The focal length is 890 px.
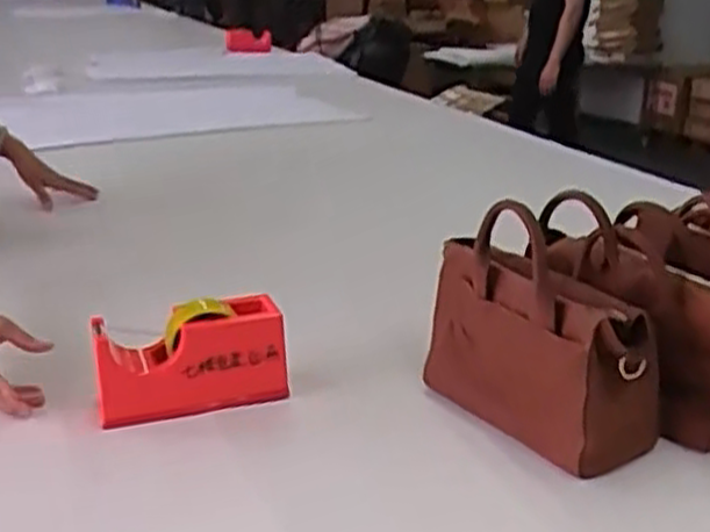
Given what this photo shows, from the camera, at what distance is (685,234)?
98.6 cm

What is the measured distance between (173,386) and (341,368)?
0.831 ft

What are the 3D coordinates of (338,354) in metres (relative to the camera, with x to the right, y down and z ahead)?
(-0.022, 0.120, 1.200)

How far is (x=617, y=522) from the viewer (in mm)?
891

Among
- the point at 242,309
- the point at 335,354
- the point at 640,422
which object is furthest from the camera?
the point at 335,354

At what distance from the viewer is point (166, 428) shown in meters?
0.973

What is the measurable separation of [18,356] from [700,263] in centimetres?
79.2

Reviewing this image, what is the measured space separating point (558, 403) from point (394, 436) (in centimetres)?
22.1

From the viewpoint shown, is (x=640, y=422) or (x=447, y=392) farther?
(x=447, y=392)

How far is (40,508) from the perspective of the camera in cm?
101.5

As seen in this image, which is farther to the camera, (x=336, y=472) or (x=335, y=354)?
(x=335, y=354)

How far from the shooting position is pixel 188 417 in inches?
38.45

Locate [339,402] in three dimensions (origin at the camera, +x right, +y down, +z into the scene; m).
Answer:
(-0.018, 0.163, 1.060)

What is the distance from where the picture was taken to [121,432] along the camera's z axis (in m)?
0.968

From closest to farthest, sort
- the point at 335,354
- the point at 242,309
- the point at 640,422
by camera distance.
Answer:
the point at 640,422
the point at 242,309
the point at 335,354

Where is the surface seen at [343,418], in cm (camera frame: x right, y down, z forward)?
(-1.4, 18.0, 104.7)

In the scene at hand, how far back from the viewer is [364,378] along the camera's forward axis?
110.1 centimetres

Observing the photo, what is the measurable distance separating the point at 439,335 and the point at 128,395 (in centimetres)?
36.0

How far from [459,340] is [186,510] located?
0.364 metres

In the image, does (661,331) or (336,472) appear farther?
(336,472)

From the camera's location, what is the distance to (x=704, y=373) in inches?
36.37

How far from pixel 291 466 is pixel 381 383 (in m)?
0.152

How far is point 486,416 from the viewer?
102.4 centimetres
